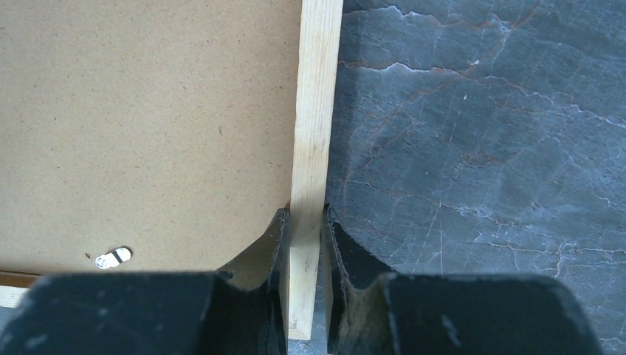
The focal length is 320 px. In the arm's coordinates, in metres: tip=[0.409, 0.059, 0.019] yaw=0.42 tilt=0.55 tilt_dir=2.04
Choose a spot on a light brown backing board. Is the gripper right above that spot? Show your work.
Light brown backing board: at (148, 84)
Spot straight below the gripper: (308, 214)
Error right in the image ≈ -0.070 m
Error up in the image ≈ 0.057 m
Image right, in the arm's axes = (cos(yaw), sin(yaw)) = (cos(0.42), sin(0.42)) = (0.913, 0.408)
Image up, in the arm's axes = (-sin(yaw), cos(yaw)) = (-0.408, 0.913)
Move = error right × image right + error up × image up = -0.070 × (0.913, 0.408) + 0.057 × (-0.408, 0.913) = (-0.087, 0.023) m
Goal = tip + move = (0.409, 0.059) + (-0.087, 0.023) = (0.322, 0.082) m
Distance to move = √((-0.087)² + 0.023²) = 0.090 m
Lined up (within 0.02 m)? 0.090 ≥ 0.02, so no
